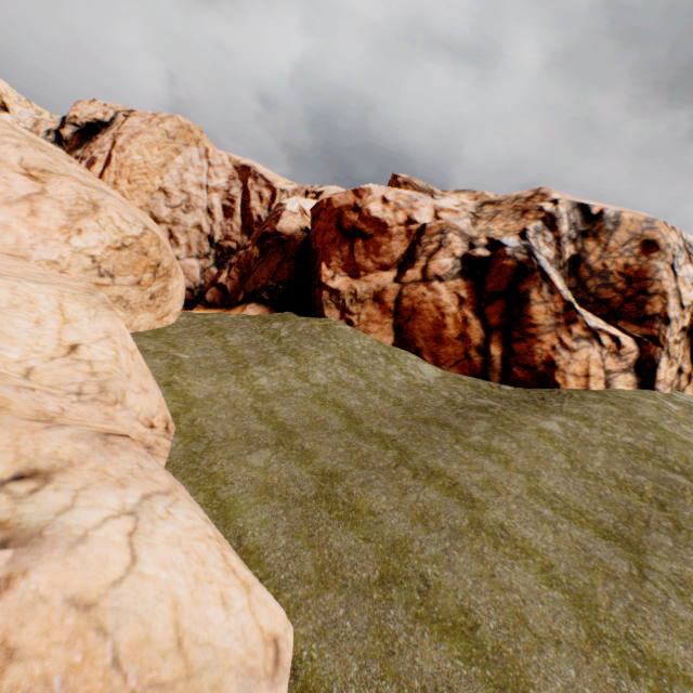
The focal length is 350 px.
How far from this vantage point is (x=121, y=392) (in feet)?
33.4

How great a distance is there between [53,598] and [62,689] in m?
0.94

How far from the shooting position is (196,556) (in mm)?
6082

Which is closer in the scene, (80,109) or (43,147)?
(43,147)

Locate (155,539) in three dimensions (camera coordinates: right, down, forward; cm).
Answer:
(-317, 321, 575)

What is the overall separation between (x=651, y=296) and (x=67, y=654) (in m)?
29.0

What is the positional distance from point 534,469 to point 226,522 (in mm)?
10534

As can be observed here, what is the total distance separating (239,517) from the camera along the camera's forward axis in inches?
351

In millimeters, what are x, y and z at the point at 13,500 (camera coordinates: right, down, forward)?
(-4722, 2188, 4914)

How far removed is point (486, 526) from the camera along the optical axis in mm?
9445

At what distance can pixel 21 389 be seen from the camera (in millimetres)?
7629

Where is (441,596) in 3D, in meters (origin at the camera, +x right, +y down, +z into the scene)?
(2.01, 5.29, 7.34)

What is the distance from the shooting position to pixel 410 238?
82.3 ft

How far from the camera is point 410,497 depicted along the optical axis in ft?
33.6

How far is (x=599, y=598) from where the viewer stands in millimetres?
7984

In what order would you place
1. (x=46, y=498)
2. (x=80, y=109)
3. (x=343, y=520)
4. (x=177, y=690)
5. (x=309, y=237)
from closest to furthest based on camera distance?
(x=177, y=690) → (x=46, y=498) → (x=343, y=520) → (x=309, y=237) → (x=80, y=109)

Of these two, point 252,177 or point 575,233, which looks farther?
point 252,177

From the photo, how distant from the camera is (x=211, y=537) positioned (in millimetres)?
6750

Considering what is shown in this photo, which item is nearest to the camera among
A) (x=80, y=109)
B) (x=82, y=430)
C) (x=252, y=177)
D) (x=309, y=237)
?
(x=82, y=430)

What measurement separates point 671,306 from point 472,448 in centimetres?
1844

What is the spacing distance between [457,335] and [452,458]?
1179 centimetres

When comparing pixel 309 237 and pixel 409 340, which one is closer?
pixel 409 340

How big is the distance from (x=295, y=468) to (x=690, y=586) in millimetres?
10695
